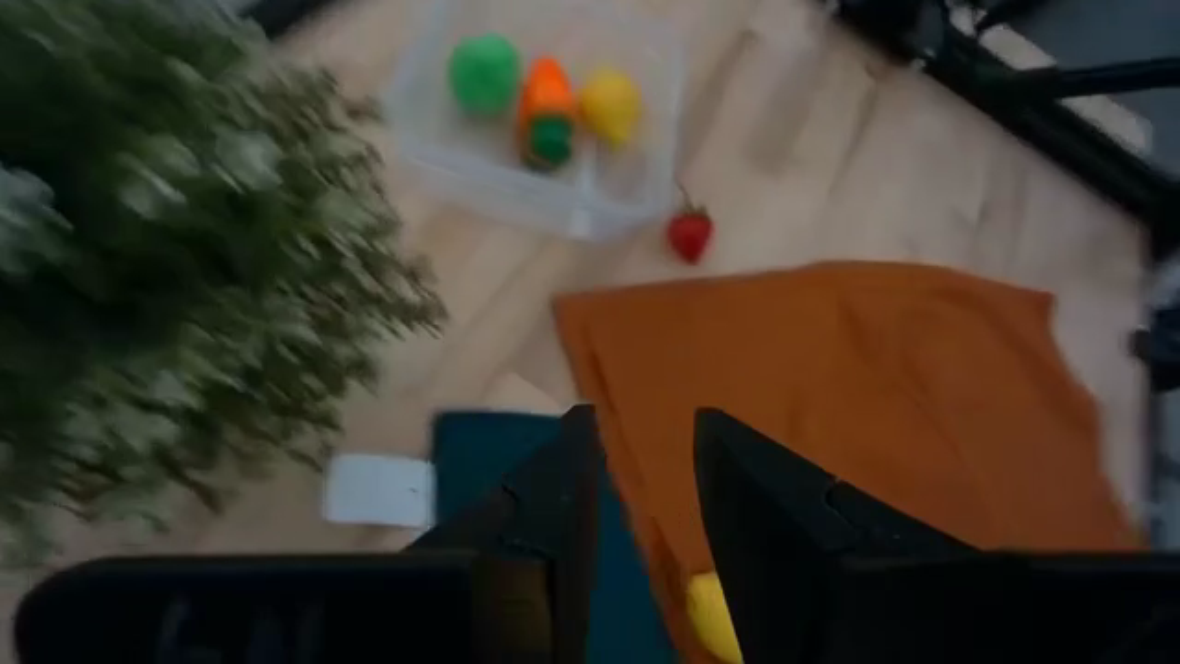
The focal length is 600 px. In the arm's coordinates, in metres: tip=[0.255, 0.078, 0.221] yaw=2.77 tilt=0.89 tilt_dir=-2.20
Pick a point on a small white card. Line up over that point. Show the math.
Small white card: pixel (378, 489)
Where the gripper would land: (478, 583)
Error right in the image ≈ -0.055 m
Error up in the image ≈ 0.043 m
Image right, in the arm's axes = (cos(yaw), sin(yaw)) = (cos(2.77), sin(2.77)) = (-0.932, 0.363)
Image up, in the arm's axes = (-sin(yaw), cos(yaw)) = (-0.363, -0.932)
Move = error right × image right + error up × image up = -0.055 × (-0.932, 0.363) + 0.043 × (-0.363, -0.932) = (0.036, -0.060) m
New position = tip + move = (0.255, 0.078) + (0.036, -0.060) = (0.291, 0.018) m
Length of the move = √(0.036² + (-0.060)²) = 0.070 m
Lined up before the move (within 0.02 m)? 0.070 ≥ 0.02, so no
